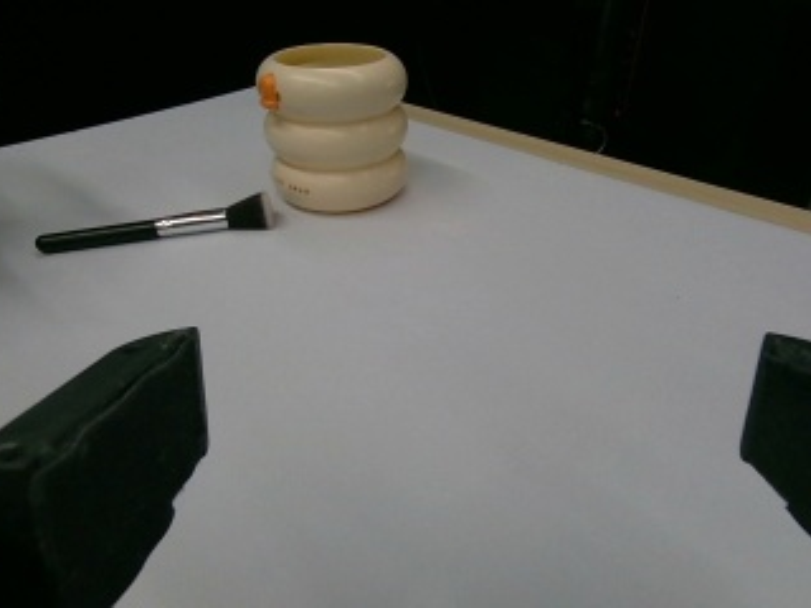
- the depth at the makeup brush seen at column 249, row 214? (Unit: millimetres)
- approx. 377 millimetres
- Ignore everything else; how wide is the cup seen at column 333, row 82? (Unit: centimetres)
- approx. 9.8 centimetres
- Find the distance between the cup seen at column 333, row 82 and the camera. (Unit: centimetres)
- approx. 34.6 centimetres
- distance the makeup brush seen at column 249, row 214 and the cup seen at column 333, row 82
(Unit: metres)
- approx. 0.104 metres
